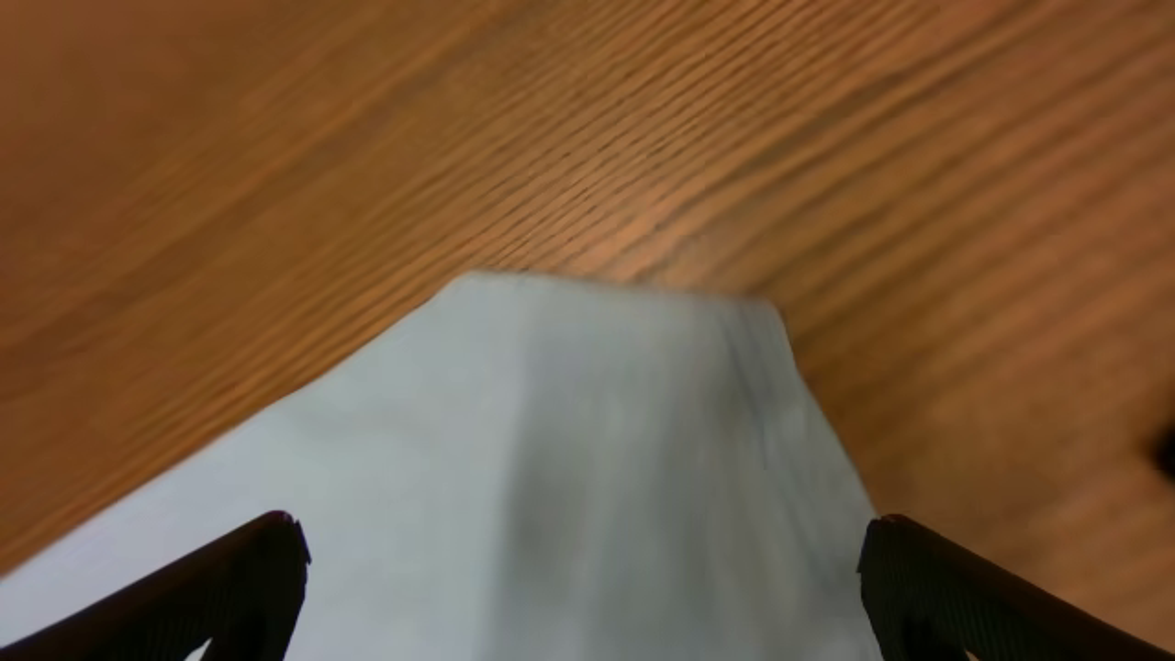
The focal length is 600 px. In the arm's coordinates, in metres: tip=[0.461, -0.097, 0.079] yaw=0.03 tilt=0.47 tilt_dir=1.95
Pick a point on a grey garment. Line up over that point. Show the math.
Grey garment: pixel (560, 474)
Spot straight below the gripper: (631, 449)
Error right in the picture ≈ -0.022 m
Error up in the picture ≈ -0.008 m
Picture right, in the arm's axes = (cos(yaw), sin(yaw)) = (cos(0.03), sin(0.03)) = (1.000, 0.030)
Picture up, in the arm's axes = (-sin(yaw), cos(yaw)) = (-0.030, 1.000)
Move = error right * picture right + error up * picture up = -0.022 * (1.000, 0.030) + (-0.008) * (-0.030, 1.000) = (-0.022, -0.009) m
Goal = tip + move = (0.461, -0.097) + (-0.022, -0.009) = (0.439, -0.106) m
Length of the move = sqrt((-0.022)^2 + (-0.009)^2) = 0.024 m
Lined up before moving (within 0.02 m)? 0.024 >= 0.02, so no
